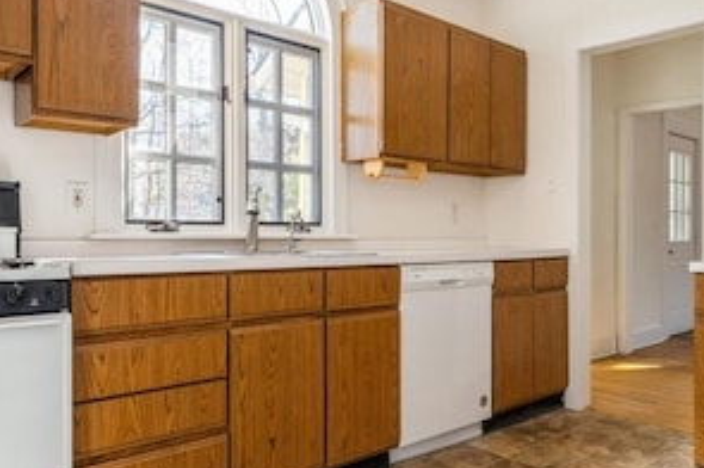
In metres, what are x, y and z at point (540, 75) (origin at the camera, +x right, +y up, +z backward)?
(1.19, 0.98, -3.79)

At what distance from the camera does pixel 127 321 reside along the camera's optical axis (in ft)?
6.85

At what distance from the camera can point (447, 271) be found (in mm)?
2957

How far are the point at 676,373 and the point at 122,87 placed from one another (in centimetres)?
396

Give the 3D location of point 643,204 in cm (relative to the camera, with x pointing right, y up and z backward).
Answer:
(264, 27, -535)

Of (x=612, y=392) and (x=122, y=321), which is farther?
(x=612, y=392)

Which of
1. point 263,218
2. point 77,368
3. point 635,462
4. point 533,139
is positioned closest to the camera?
point 77,368

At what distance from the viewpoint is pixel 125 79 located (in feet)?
7.84

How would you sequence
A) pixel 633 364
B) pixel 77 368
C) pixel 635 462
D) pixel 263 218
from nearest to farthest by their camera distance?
pixel 77 368 → pixel 635 462 → pixel 263 218 → pixel 633 364

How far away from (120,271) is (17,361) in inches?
14.1

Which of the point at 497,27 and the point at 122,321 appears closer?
the point at 122,321

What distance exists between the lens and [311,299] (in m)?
2.50

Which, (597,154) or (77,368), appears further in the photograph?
(597,154)

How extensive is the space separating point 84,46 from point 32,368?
3.55ft

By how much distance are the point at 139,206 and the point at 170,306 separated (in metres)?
0.76

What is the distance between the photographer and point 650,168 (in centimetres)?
548

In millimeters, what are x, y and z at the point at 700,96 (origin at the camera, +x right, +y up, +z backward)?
(2665, 1046, -4465)

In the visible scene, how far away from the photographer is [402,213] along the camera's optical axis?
3628 mm

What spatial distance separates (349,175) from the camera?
11.1 feet

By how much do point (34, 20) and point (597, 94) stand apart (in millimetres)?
4024

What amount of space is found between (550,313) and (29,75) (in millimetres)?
2634

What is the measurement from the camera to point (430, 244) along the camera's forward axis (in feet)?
12.3

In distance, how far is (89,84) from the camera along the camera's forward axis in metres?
2.33
